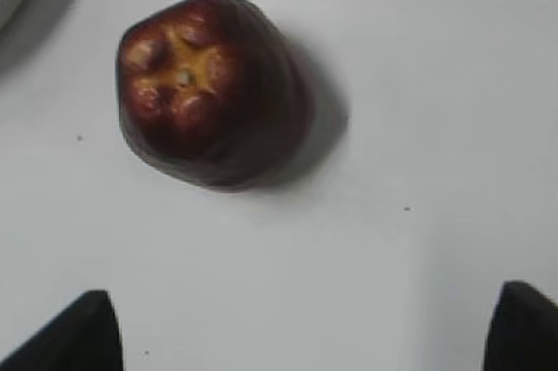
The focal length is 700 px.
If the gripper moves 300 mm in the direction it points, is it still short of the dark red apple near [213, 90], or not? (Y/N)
N
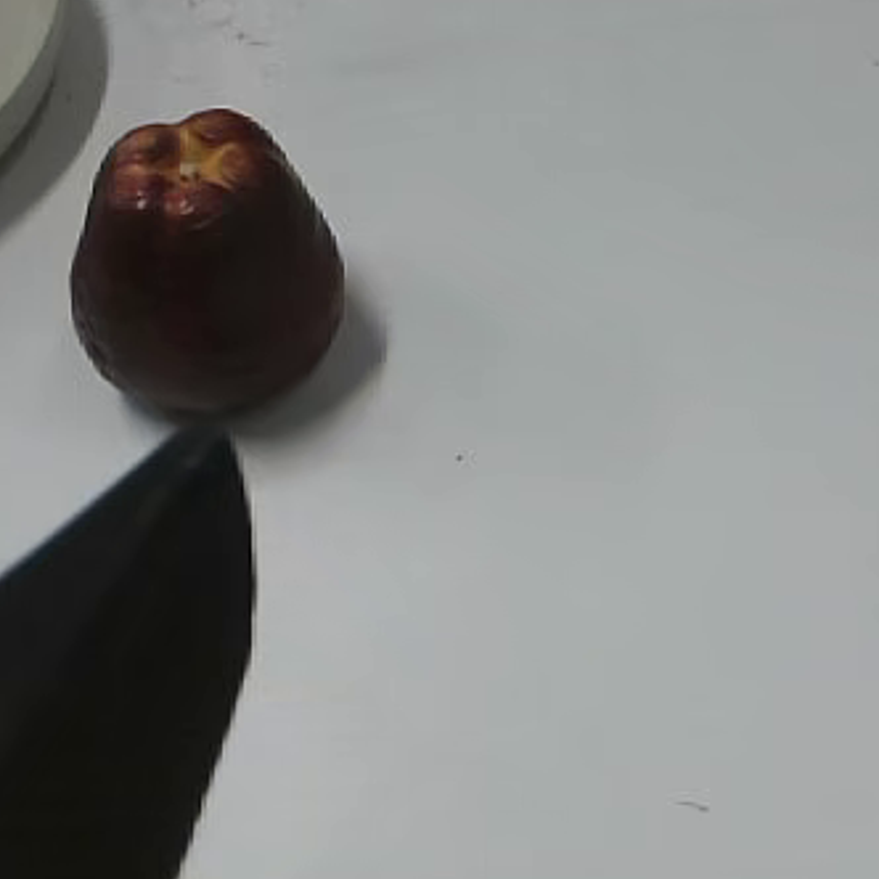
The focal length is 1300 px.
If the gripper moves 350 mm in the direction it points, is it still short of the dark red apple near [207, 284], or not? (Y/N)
N
